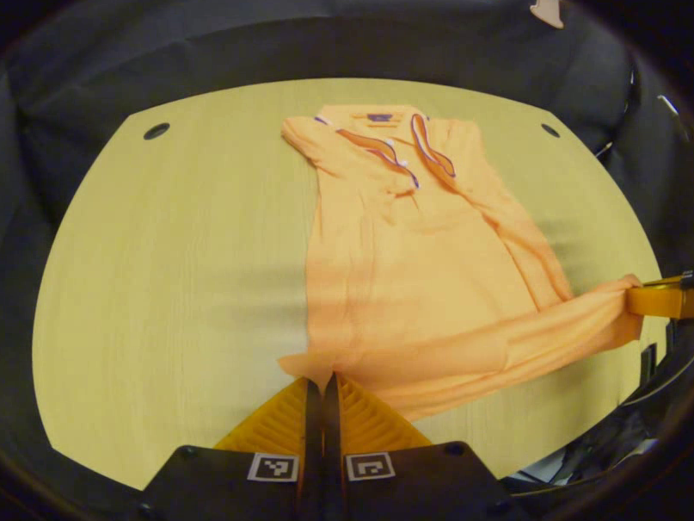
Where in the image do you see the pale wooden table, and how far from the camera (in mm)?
(175,275), 232 mm

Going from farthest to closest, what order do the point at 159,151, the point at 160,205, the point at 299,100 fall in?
the point at 299,100 → the point at 159,151 → the point at 160,205

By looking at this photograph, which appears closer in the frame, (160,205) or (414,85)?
(160,205)

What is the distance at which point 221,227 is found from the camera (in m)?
0.260

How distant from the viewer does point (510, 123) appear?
1.332 ft

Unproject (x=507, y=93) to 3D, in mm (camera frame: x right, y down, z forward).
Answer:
(411, -461, 470)

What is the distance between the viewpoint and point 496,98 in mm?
467

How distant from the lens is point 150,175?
301 mm

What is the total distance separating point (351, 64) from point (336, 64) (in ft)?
0.098

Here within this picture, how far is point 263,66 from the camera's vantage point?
40.5 cm

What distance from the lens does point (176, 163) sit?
1.024 feet

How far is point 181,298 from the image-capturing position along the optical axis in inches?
8.69

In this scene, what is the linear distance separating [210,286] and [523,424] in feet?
1.090

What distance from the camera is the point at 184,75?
371mm

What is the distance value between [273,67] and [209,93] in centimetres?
14.9

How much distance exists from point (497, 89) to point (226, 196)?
2.170ft

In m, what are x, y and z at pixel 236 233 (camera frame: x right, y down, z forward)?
(-0.109, -0.031, 0.257)

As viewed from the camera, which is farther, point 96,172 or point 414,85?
point 414,85
